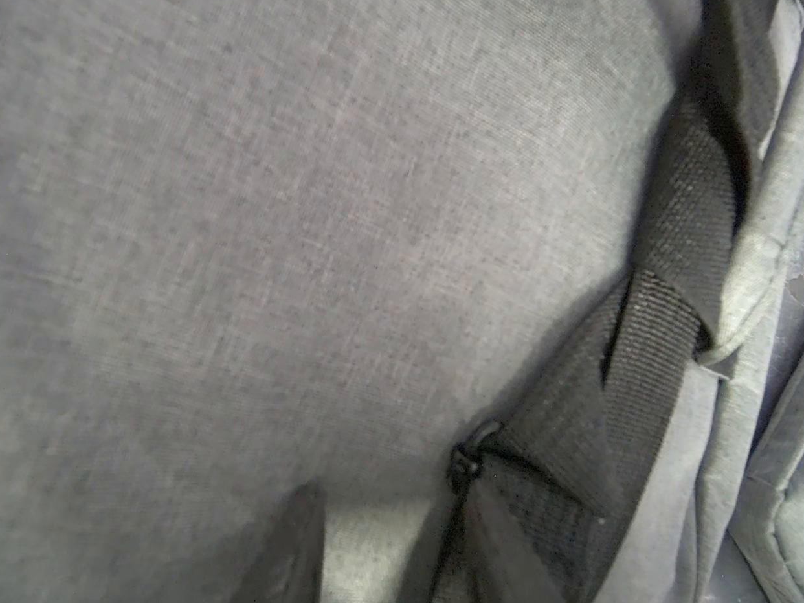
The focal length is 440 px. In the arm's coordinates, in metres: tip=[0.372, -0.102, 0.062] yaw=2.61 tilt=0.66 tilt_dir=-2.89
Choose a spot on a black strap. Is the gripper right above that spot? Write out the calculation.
Black strap: at (652, 297)
Spot straight below the gripper: (367, 496)
Gap right in the picture ≈ 0.077 m
Gap up in the picture ≈ 0.041 m
Picture right, in the arm's axes = (cos(yaw), sin(yaw)) = (cos(2.61), sin(2.61)) = (-0.862, 0.507)
Picture up, in the arm's axes = (-sin(yaw), cos(yaw)) = (-0.507, -0.862)
Move = gap right × picture right + gap up × picture up = 0.077 × (-0.862, 0.507) + 0.041 × (-0.507, -0.862) = (-0.087, 0.004) m
Target = tip + move = (0.372, -0.102) + (-0.087, 0.004) = (0.285, -0.098) m
Length of the move = √((-0.087)² + 0.004²) = 0.087 m
Lined up (within 0.02 m)? 0.087 ≥ 0.02, so no
